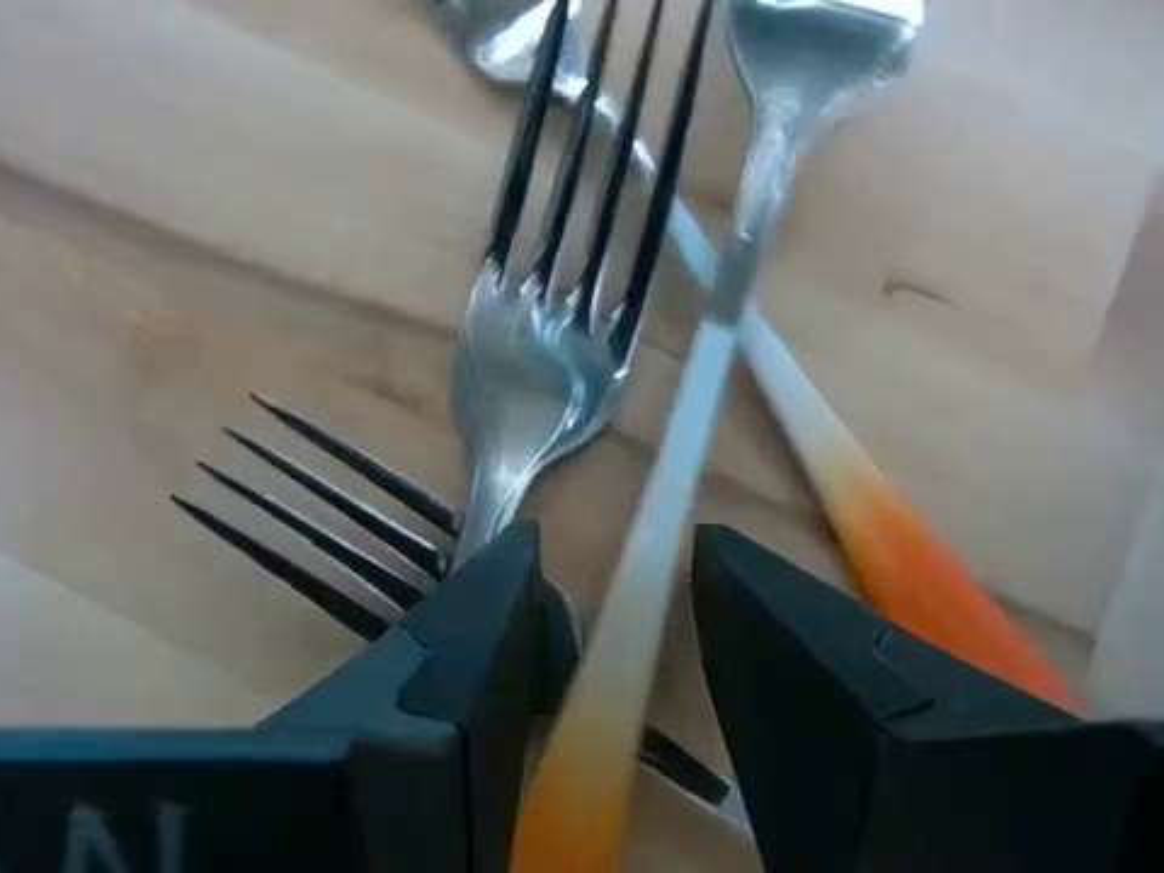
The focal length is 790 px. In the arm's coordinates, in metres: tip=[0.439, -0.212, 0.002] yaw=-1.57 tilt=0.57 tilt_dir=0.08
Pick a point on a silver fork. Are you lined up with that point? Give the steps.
Silver fork: pixel (345, 609)
Spot straight below the gripper: (631, 572)
Error right in the picture ≈ -0.041 m
Error up in the picture ≈ -0.006 m
Picture right, in the arm's axes = (cos(yaw), sin(yaw)) = (cos(-1.57), sin(-1.57)) = (0.001, -1.000)
Picture up, in the arm's axes = (-sin(yaw), cos(yaw)) = (1.000, 0.001)
Move = error right × picture right + error up × picture up = -0.041 × (0.001, -1.000) + (-0.006) × (1.000, 0.001) = (-0.006, 0.041) m
New position = tip + move = (0.439, -0.212) + (-0.006, 0.041) = (0.433, -0.171) m
Length of the move = √((-0.006)² + 0.041²) = 0.041 m
Lined up (within 0.02 m)? 0.041 ≥ 0.02, so no
